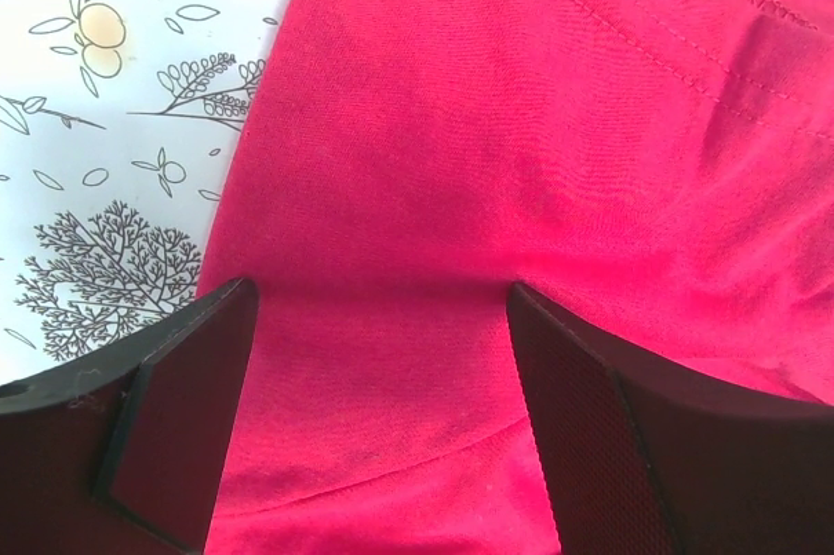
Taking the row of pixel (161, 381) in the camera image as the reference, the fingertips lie above it.
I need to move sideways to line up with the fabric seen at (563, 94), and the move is 4.5 cm right.
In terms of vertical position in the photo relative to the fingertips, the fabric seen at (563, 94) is further up.
